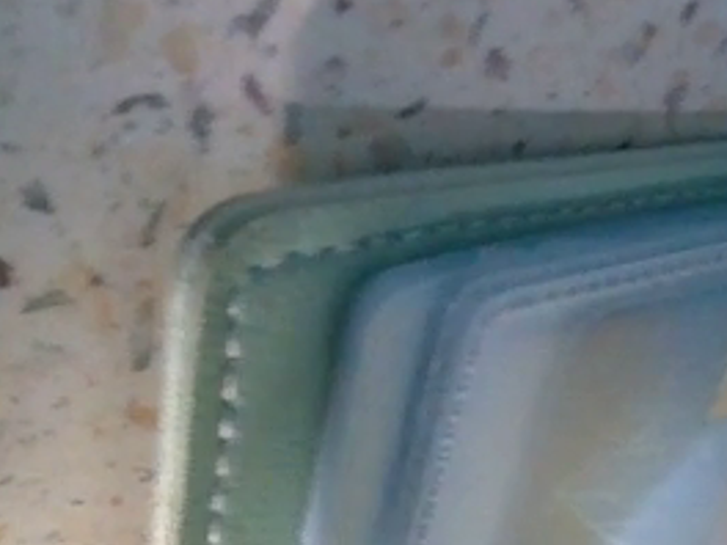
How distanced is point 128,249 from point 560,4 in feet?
0.12

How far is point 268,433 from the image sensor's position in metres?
0.07

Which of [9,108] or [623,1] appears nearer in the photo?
[9,108]

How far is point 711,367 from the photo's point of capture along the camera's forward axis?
98 mm

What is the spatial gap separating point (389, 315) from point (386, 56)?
0.02 meters

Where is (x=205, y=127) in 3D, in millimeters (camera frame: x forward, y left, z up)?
(67, 9, 9)

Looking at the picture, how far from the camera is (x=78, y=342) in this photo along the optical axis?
6.8cm

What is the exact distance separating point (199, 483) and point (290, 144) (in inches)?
0.95

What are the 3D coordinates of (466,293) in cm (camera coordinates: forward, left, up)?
(7.5, -0.7, -0.2)

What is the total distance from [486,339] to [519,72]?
19 mm

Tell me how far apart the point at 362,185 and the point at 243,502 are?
0.93 inches

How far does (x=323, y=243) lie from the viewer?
0.07m

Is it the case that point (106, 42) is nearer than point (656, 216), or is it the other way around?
point (106, 42)

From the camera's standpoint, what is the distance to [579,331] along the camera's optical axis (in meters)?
0.08

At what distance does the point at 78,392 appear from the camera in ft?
0.23

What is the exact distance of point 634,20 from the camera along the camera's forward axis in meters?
0.08

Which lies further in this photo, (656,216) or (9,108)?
(656,216)

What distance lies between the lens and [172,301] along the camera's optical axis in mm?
71

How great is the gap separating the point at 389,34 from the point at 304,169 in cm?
1.0

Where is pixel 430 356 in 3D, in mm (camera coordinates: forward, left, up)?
(76, -5, -6)

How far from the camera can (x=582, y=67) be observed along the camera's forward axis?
3.24 inches
